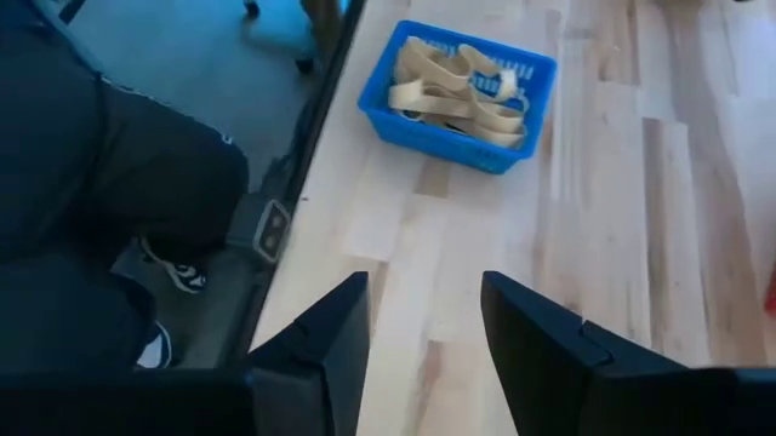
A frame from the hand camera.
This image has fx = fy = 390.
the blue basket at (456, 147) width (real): 15.4cm
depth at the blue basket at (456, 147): 34.4cm
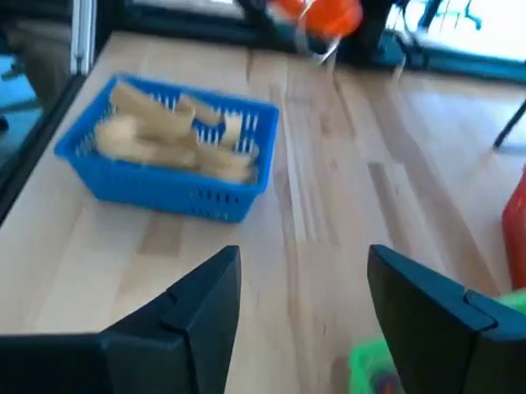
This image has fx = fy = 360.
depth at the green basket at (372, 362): 20.6cm
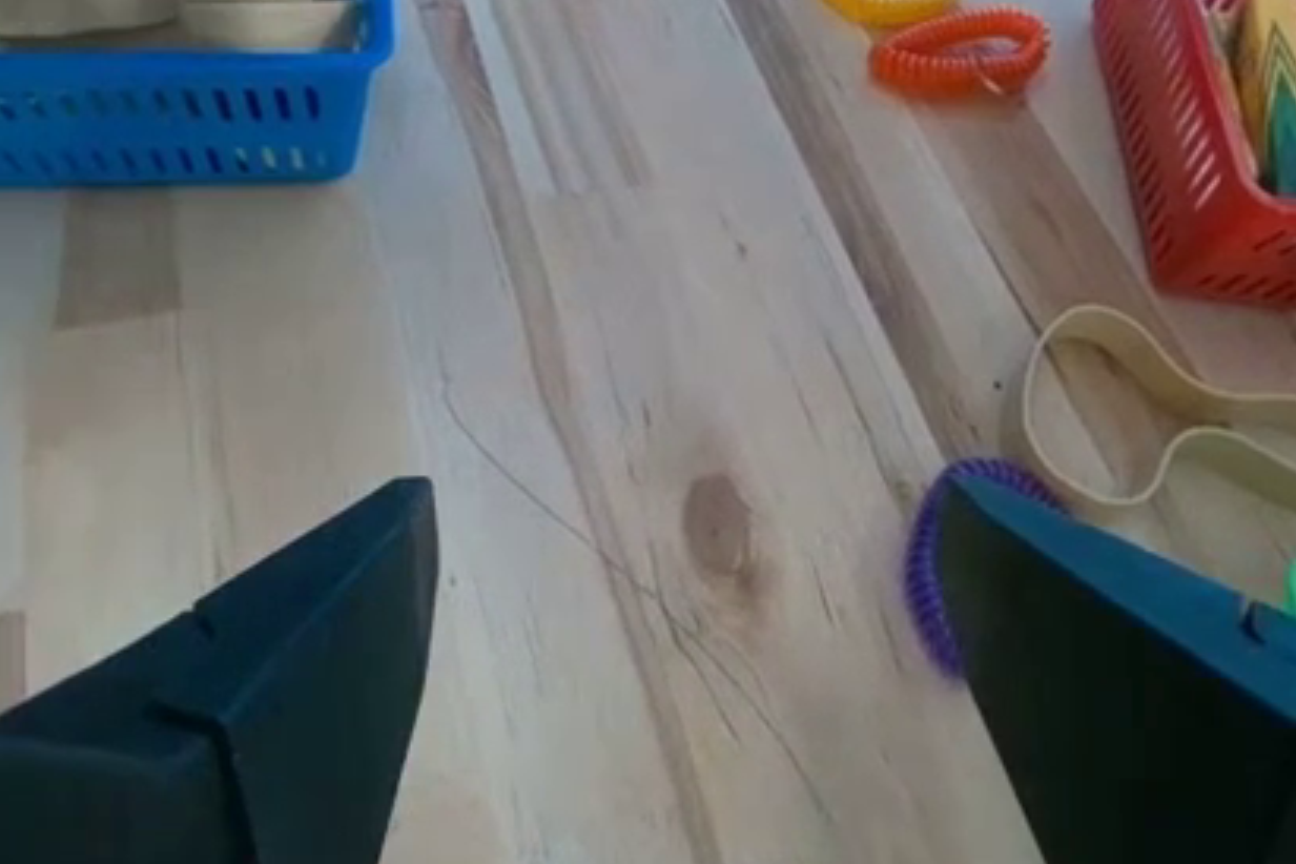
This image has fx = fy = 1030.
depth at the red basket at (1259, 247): 27.4cm
